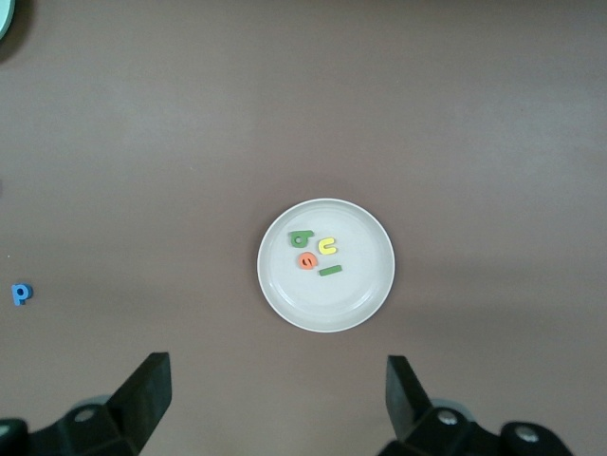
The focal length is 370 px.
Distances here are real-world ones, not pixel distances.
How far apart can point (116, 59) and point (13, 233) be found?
0.310 meters

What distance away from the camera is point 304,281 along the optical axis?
1.821ft

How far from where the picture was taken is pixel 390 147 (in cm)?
52.5

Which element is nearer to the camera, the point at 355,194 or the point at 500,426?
the point at 355,194

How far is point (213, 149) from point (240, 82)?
0.335 ft

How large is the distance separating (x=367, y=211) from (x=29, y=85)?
0.524m

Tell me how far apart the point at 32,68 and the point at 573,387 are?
0.939 metres

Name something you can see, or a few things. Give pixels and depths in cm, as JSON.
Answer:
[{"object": "beige plate", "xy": [353, 297], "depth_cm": 55.5}]

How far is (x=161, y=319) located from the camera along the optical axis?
1.885 ft

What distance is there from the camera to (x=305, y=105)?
1.706ft

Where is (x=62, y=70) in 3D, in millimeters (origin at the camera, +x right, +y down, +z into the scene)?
(-351, -228, 523)

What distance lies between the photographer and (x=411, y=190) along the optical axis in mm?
533

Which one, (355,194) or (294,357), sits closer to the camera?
(355,194)

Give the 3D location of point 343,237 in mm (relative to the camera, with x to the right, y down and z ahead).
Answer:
(56, 12, 542)

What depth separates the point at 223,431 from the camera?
1.966ft

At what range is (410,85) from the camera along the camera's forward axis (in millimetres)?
512

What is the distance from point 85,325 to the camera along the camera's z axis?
1.902 feet
